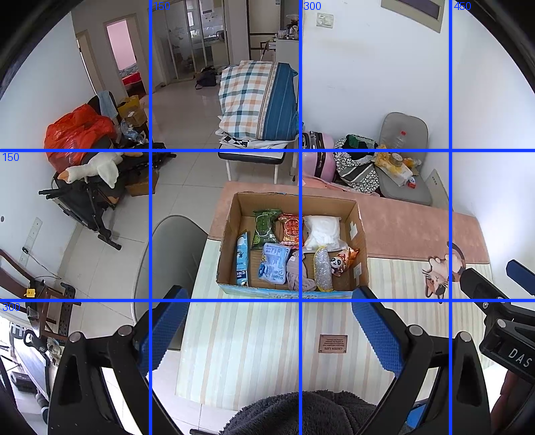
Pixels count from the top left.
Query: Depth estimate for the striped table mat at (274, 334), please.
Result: It's roughly 18 in from the lens.
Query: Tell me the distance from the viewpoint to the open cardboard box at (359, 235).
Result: The open cardboard box at (359, 235) sits about 19 in away.
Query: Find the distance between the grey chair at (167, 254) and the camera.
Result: About 19 in from the camera.
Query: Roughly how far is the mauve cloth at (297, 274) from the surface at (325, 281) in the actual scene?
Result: ~3 in
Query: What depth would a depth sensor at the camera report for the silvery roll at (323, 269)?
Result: Looks like 19 in.
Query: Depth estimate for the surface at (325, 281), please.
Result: 18 in from the camera.
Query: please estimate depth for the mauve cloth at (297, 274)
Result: Looks like 19 in.
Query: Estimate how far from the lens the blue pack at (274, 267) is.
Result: 19 in, roughly.
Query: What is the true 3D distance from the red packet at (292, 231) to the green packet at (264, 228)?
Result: ~3 in
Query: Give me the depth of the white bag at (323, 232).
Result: About 20 in.
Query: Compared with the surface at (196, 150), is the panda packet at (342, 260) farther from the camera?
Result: No
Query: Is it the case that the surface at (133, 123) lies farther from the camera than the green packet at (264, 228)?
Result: Yes
